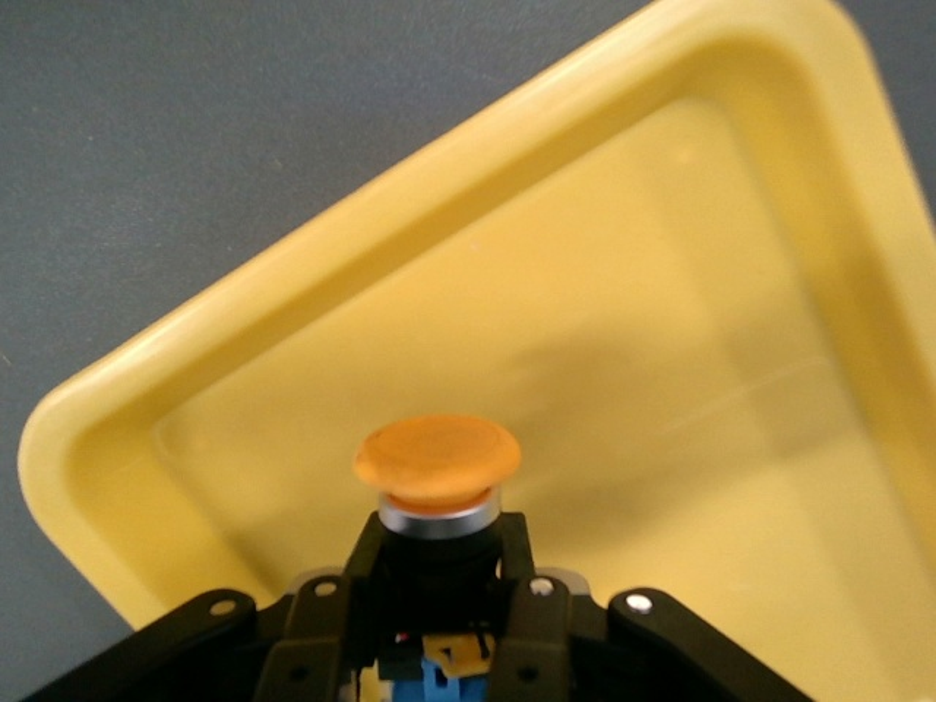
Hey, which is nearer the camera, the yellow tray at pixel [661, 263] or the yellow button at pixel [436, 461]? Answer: The nearer one is the yellow button.
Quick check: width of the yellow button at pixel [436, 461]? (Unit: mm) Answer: Something like 37 mm.
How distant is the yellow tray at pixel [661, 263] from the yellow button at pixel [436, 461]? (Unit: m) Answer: Roughly 0.100 m in a straight line.
